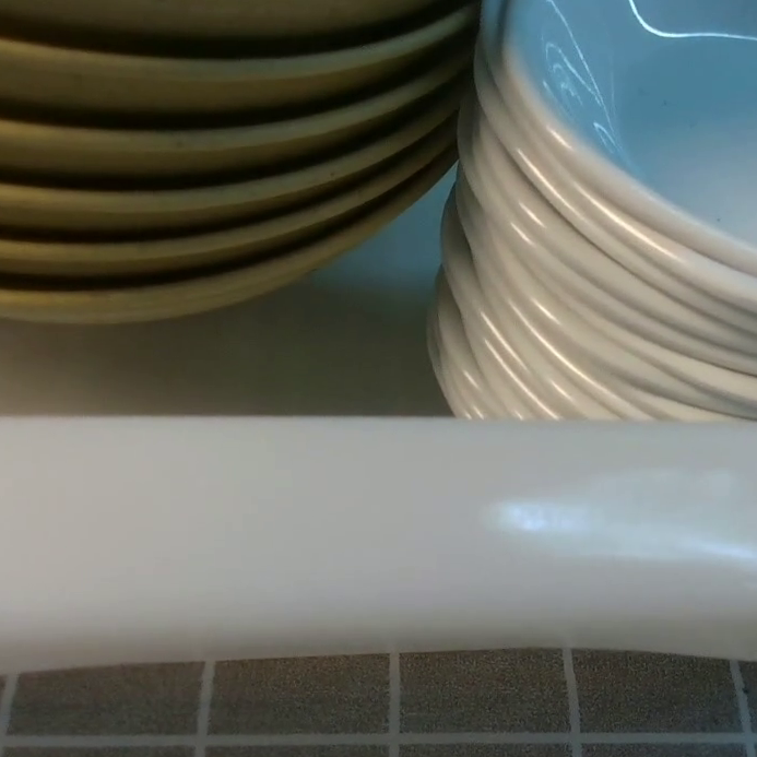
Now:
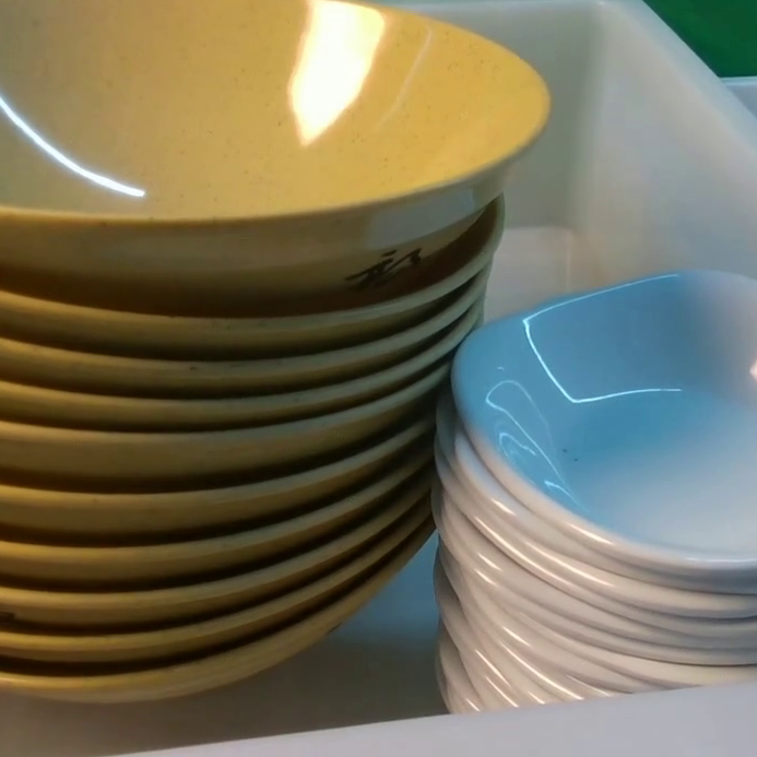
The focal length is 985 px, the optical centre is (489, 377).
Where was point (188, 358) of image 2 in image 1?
out of view
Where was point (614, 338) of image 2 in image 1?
out of view
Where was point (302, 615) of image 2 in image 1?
[275, 251]
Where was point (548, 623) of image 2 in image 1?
[595, 304]
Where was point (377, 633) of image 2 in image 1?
[357, 282]
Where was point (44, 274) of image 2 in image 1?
out of view
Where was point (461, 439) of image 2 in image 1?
[511, 44]
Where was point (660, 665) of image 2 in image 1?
[730, 374]
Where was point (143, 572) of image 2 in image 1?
[65, 164]
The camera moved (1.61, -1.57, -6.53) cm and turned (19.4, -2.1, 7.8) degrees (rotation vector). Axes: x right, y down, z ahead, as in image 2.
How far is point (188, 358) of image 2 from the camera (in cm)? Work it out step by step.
Match in image 1: out of view, so can't triangulate
Depth by eye ≈ 24.7 cm
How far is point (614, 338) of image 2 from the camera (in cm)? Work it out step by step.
Match in image 1: out of view, so can't triangulate
Depth by eye ≈ 34.1 cm
